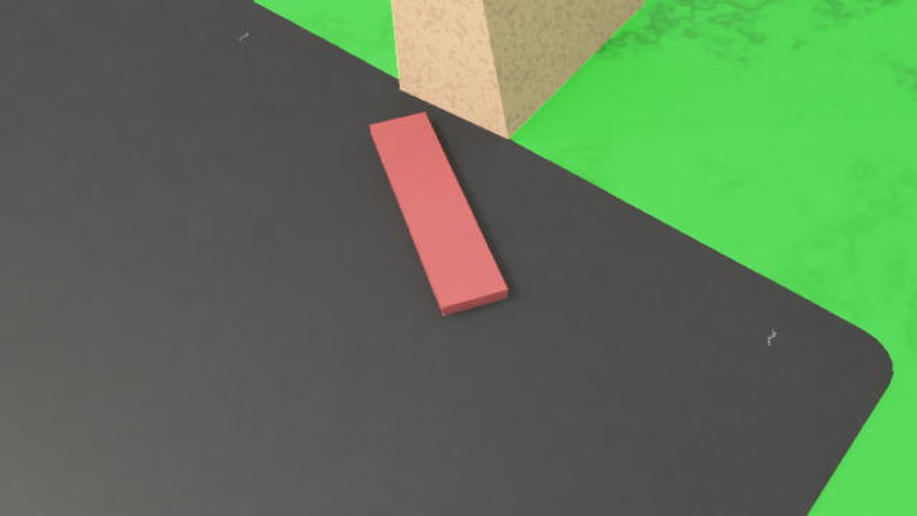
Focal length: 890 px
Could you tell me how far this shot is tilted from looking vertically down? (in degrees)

40 degrees

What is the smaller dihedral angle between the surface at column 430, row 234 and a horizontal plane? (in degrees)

0 degrees

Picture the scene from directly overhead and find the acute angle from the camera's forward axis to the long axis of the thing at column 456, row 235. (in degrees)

16 degrees

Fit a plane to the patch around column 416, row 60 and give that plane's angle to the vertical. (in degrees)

0 degrees

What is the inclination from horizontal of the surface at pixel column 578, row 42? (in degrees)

78 degrees

